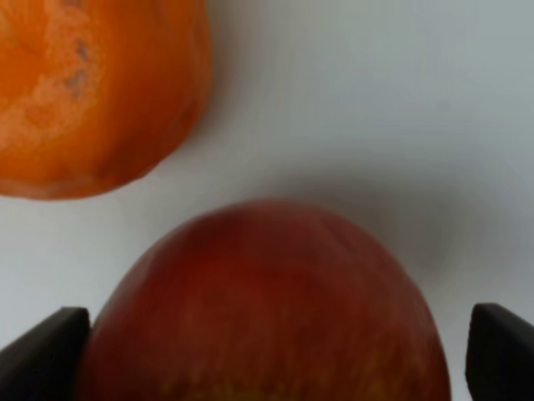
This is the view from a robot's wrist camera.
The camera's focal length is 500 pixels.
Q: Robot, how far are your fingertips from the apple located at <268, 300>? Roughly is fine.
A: About 0.04 meters from the apple located at <268, 300>.
